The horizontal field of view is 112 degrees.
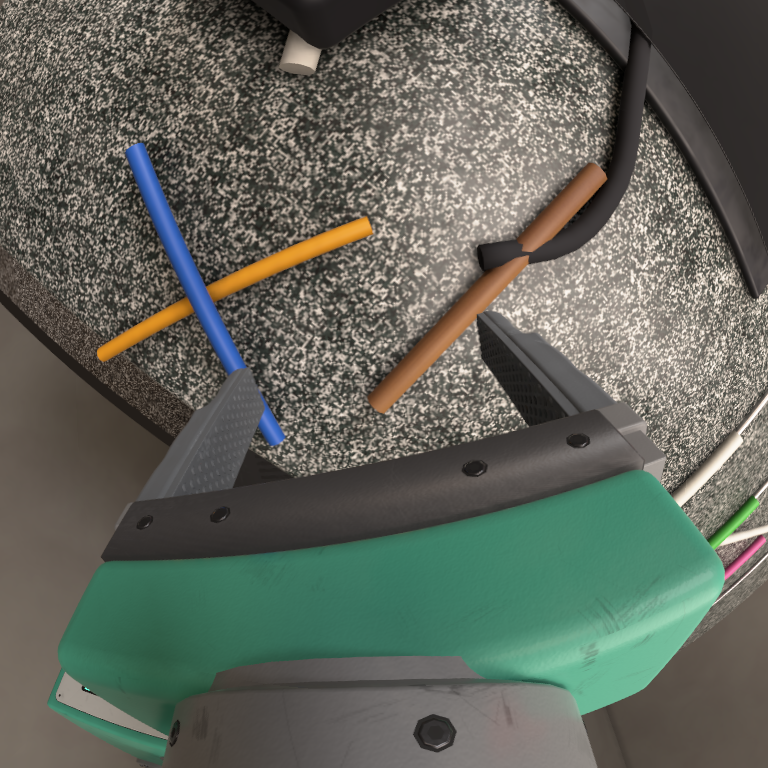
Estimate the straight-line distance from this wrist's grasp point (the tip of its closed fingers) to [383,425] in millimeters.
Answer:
160

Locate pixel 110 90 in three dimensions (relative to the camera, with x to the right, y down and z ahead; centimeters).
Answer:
(-22.1, -23.8, 19.8)

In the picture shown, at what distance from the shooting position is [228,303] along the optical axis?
286mm

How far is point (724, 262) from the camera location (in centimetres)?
27.9

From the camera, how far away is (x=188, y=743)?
0.026 metres

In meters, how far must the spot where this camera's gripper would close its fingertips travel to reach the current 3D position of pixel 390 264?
0.123

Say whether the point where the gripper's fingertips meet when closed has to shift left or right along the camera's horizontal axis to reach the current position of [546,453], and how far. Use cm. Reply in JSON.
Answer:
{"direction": "right", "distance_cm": 3.8}

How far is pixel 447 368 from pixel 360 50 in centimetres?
25.9

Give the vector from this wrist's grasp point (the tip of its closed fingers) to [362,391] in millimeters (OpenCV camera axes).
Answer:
(-9, 16, 138)

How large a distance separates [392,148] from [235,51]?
0.146 metres

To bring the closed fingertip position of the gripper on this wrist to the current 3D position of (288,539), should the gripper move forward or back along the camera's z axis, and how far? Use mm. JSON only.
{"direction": "back", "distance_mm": 123}

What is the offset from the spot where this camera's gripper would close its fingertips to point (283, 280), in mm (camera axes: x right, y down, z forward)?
(-67, -67, 96)

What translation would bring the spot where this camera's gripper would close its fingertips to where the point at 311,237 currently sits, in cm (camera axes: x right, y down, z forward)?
(-4.4, -9.6, 8.3)

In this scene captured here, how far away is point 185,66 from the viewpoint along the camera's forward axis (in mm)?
200

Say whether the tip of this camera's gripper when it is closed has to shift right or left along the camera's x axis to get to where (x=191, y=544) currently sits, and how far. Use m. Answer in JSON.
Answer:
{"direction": "left", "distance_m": 0.028}

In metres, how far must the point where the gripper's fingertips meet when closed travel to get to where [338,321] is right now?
0.121

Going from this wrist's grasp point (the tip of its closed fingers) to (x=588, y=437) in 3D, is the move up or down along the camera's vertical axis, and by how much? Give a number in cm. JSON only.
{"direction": "down", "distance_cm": 2.0}

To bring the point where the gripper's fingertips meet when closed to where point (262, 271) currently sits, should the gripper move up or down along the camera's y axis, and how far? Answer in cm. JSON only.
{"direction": "up", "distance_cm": 7.0}

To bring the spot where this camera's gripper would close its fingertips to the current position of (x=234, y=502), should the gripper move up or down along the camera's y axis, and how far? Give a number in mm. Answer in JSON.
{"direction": "down", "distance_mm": 34}

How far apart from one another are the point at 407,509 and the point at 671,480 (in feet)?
1.657
